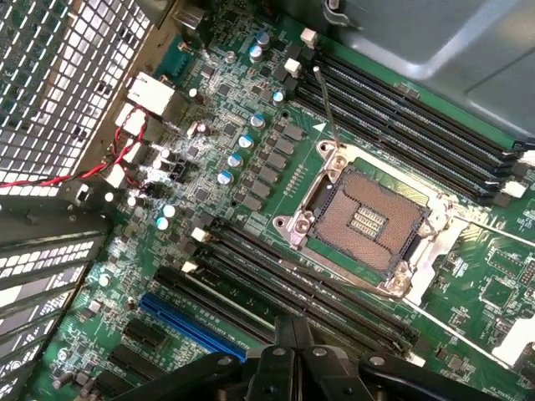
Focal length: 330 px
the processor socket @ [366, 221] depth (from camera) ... 8.2 inches
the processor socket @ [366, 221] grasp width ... 2.3 inches
